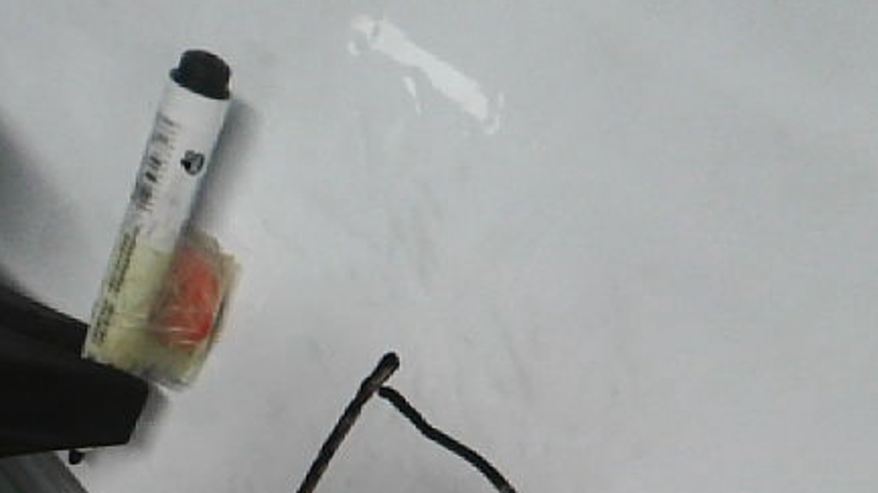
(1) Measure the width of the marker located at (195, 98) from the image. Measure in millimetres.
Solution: Approx. 16 mm
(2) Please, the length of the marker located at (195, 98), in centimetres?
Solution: Approx. 8.9 cm
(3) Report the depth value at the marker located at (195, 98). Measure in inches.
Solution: Approx. 10.0 in
